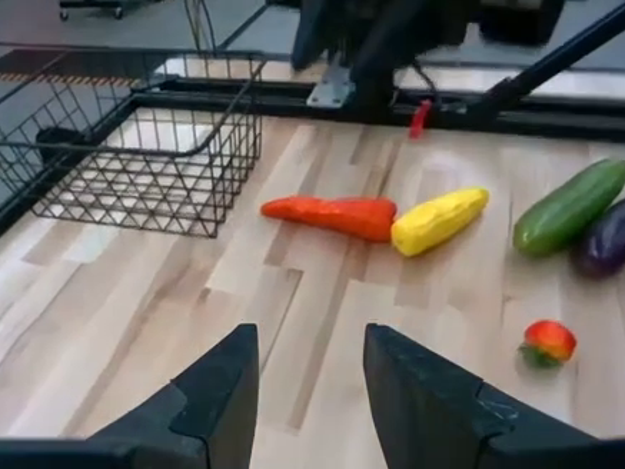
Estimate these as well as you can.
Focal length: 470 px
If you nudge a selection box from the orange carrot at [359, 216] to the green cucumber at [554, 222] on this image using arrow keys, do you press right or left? Right.
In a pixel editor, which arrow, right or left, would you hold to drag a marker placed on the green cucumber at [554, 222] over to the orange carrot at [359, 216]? Left.
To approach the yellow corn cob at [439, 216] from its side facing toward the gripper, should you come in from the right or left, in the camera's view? Left.
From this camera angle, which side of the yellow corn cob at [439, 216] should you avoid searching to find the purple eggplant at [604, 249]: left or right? Left.
